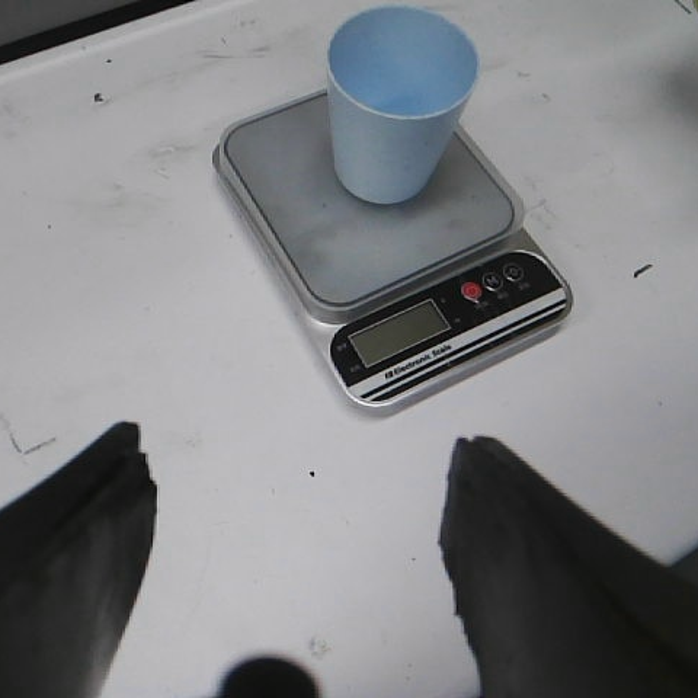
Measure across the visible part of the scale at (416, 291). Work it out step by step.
True size ~ 14.5 cm
Edge pixels: (287, 287), (495, 171)
Apparent size = sqrt((495 - 287)**2 + (287 - 171)**2) = 238 px
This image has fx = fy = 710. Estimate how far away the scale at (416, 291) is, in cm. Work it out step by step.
Distance = focal length * true size / apparent size = 710 * 14.5 / 238 = 43.3 cm
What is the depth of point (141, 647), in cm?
33.2
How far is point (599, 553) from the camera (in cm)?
8.1
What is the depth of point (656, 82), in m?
0.519
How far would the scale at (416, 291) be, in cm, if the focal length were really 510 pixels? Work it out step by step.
Distance = focal length * true size / apparent size = 510 * 14.5 / 238 = 31.1 cm
